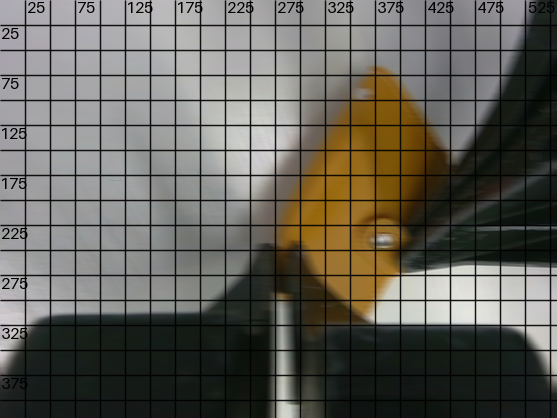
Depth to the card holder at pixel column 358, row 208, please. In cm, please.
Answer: It's 15.9 centimetres away.
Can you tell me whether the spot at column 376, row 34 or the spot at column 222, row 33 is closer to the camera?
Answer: Should be the spot at column 222, row 33.
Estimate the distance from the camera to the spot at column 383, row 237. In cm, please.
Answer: Depth: 16.1 centimetres.
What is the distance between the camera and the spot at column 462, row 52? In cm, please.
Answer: The depth is 19.0 centimetres.
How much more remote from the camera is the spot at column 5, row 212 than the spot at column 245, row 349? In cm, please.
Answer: The spot at column 5, row 212 sits 7.3 centimetres further back.
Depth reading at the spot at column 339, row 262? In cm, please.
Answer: Its depth is about 16.2 centimetres.
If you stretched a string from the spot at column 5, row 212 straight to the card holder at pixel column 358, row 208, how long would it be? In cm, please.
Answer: About 13.4 centimetres, straight-line.
